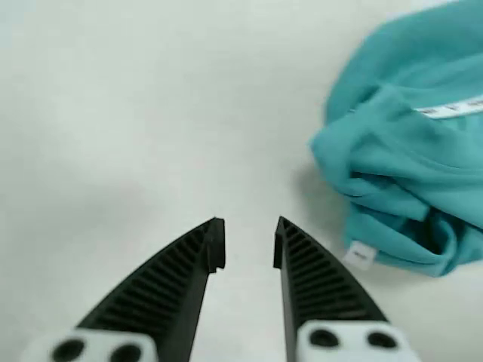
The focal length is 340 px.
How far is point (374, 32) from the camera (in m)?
0.231
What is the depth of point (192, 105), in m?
0.245
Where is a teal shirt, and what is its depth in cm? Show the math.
Position in the image: (407, 173)
Opposite edges: (396, 19), (396, 265)
Span in pixels = 265 - 19 = 246 px
Actual span ≈ 16.7 cm
Depth = focal length × actual span / span in pixels = 340 × 16.7 / 246 = 23.1 cm
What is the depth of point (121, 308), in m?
0.085
